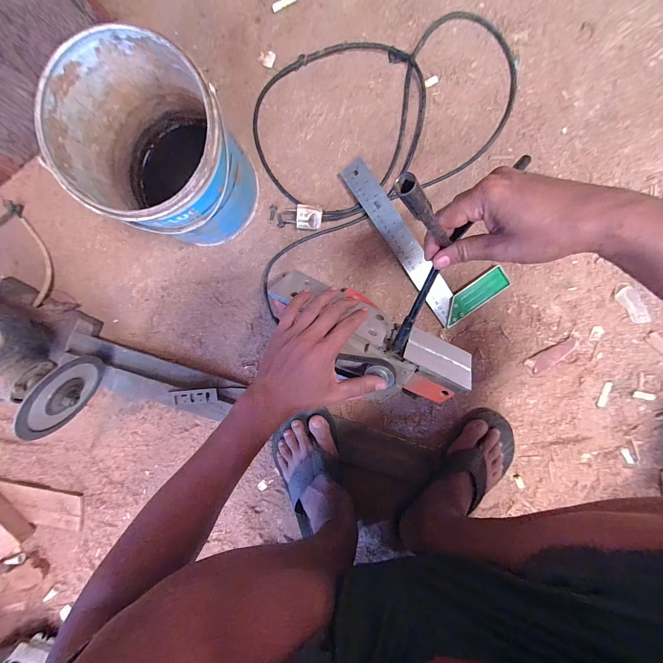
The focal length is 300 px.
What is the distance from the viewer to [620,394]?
0.52m

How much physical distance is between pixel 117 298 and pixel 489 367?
2.123 ft

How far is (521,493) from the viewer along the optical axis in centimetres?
54.2

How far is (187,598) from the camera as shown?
171 mm

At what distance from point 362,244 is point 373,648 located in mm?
481

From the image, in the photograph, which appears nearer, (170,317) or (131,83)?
(131,83)

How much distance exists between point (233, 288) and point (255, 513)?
410 millimetres

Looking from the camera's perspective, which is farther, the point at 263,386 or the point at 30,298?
the point at 30,298

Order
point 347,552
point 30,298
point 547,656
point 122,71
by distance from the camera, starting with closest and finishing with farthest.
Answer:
point 547,656, point 122,71, point 347,552, point 30,298

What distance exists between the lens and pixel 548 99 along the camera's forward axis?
47.7 centimetres

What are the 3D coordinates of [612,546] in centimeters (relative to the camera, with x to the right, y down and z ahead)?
(20.1, 15.4, 21.6)

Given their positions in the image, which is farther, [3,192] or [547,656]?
[3,192]

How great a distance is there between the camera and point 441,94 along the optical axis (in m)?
0.48

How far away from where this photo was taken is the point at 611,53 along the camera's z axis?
1.543 ft

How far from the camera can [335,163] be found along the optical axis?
483 mm

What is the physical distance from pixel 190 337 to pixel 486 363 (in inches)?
19.99

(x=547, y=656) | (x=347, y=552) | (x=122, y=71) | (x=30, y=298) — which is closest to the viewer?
(x=547, y=656)

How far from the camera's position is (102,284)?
0.52 m

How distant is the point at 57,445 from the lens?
551 mm

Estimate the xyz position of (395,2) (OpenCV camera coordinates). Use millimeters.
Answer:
(99, -511, 468)

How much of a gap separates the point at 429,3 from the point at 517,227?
0.49m

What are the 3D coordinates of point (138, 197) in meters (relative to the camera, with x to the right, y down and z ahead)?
(-0.293, -0.204, 0.458)

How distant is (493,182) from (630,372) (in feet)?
1.71
